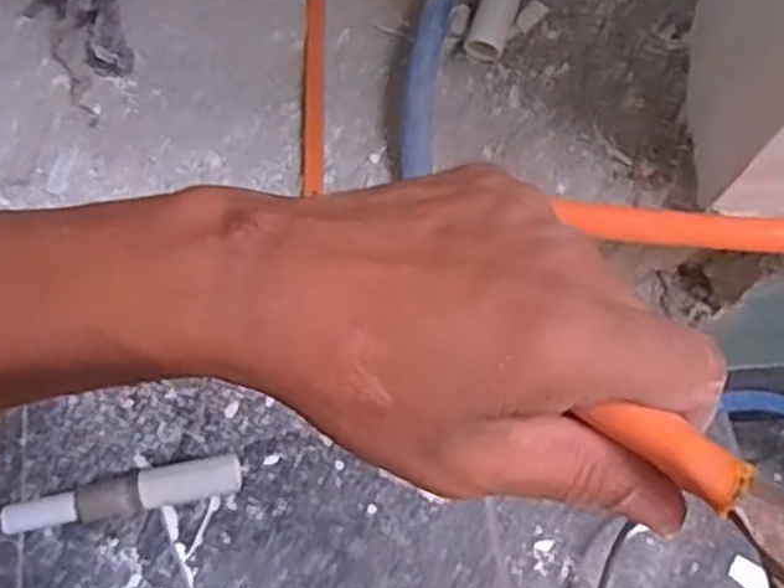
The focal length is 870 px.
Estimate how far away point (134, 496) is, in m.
0.595
